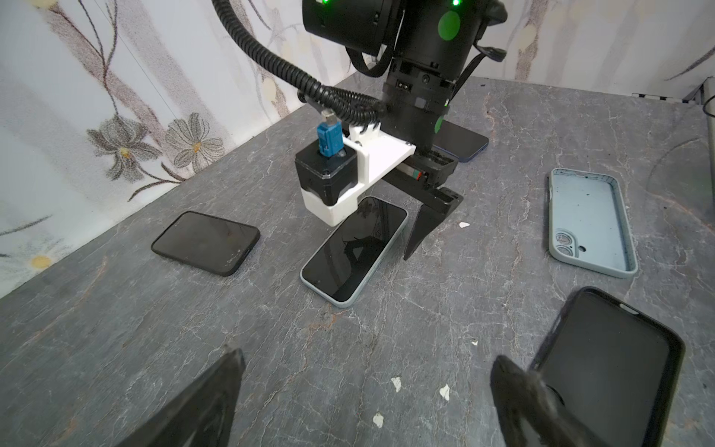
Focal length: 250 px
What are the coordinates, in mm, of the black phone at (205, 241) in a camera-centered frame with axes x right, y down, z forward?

(-226, 27, 349)

